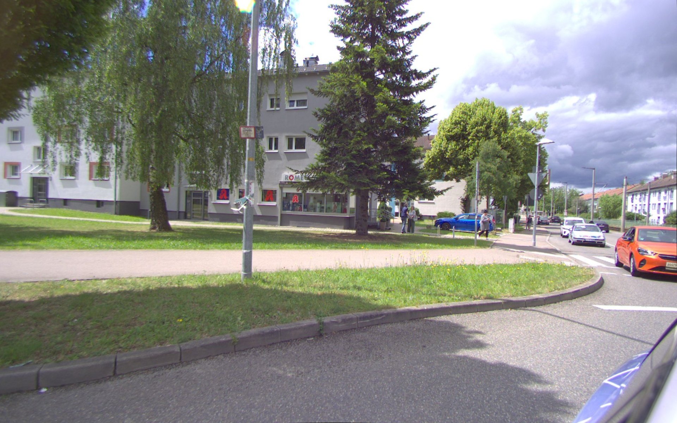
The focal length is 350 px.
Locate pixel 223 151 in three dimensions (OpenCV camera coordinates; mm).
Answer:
(-4727, -2290, 14894)

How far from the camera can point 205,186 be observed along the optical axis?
17.0 meters

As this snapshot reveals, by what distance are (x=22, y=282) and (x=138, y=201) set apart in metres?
24.1

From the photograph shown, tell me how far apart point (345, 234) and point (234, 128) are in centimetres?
700

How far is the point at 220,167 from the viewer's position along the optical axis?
18.9m

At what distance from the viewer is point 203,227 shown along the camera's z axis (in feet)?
58.9

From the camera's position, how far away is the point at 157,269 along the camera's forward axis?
21.9 feet

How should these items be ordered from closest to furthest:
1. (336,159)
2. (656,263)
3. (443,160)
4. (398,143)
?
(656,263), (398,143), (336,159), (443,160)

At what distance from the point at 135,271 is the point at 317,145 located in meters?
17.1

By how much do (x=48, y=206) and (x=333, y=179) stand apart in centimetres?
2615

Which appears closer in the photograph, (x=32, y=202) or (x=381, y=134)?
(x=381, y=134)

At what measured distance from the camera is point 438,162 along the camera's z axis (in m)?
40.4

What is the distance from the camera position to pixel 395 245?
12239 millimetres

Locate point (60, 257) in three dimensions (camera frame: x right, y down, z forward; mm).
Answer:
(-5613, 995, 7189)

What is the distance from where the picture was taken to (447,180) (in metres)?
45.1

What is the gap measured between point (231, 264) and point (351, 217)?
16.5 metres

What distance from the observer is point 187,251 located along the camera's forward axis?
340 inches

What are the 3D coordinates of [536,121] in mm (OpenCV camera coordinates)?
(29844, -12228, 51487)

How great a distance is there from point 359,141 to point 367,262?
7656 mm

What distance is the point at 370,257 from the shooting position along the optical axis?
951 centimetres

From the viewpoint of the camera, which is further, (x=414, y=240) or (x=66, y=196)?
(x=66, y=196)

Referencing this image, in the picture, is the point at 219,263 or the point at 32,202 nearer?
the point at 219,263

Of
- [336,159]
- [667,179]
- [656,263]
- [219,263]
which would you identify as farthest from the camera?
[667,179]
